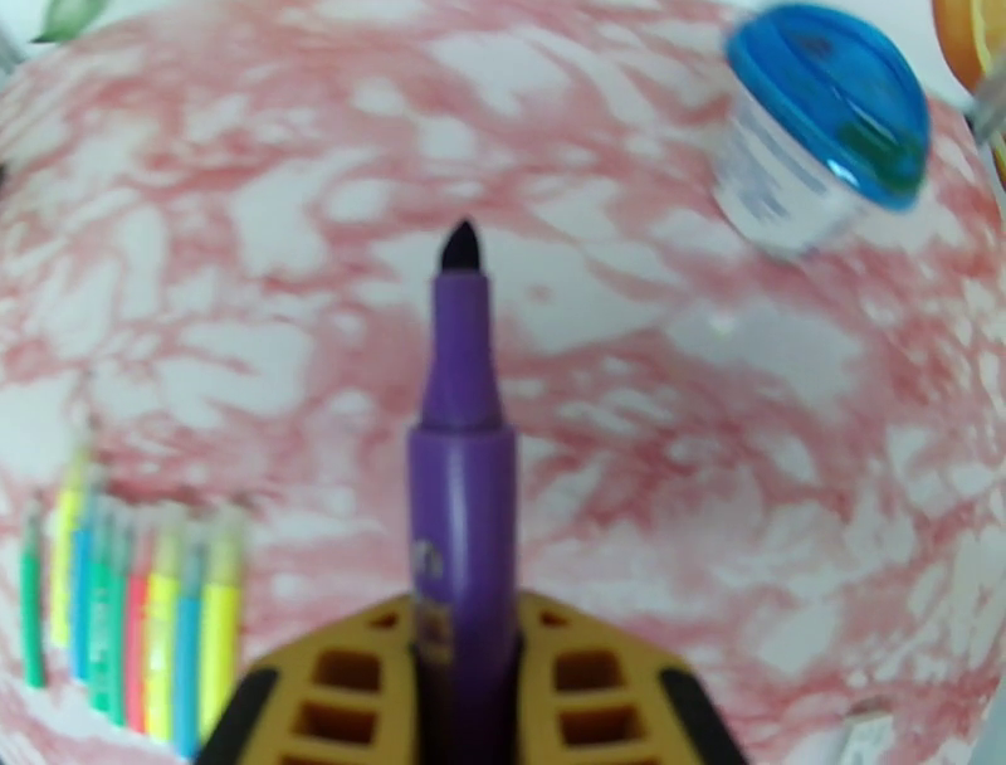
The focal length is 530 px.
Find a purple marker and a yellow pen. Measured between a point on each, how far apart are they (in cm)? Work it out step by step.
Purple marker: at (463, 442), depth ≈ 6.3 cm
Yellow pen: at (165, 575), depth ≈ 19.2 cm
Gap across the image ≈ 16.5 cm
Depth gap = 19.2 − 6.3 = 12.9 cm
Total distance = √(gap across the image² + depth gap²) = √(16.5² + 12.9²) = 20.9 cm
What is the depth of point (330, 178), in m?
0.254
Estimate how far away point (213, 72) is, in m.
0.294
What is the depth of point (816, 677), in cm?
16.6
